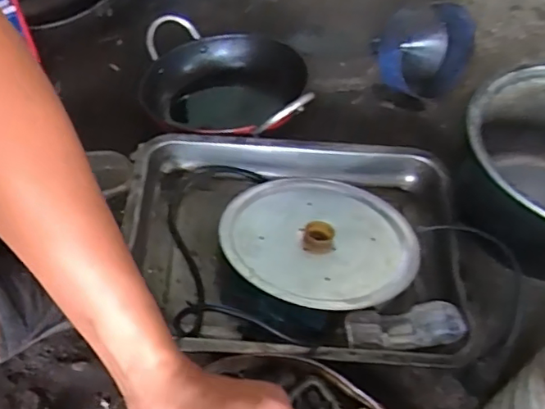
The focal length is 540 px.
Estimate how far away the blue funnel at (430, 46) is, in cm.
72.8
